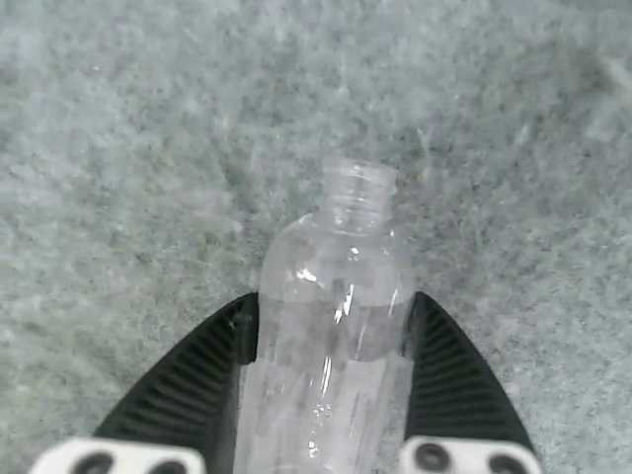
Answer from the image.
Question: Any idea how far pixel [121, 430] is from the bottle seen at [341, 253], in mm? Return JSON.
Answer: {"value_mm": 67}

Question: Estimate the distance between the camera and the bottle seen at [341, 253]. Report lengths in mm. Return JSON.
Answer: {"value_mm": 124}

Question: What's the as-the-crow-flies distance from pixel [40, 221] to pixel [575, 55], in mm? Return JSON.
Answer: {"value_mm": 155}

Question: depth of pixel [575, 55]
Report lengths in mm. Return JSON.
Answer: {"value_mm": 116}

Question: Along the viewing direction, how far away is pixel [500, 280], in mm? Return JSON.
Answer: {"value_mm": 139}

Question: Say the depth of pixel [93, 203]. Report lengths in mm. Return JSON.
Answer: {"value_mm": 129}

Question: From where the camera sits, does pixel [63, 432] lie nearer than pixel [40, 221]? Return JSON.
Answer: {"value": false}

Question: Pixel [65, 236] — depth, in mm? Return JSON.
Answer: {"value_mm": 132}

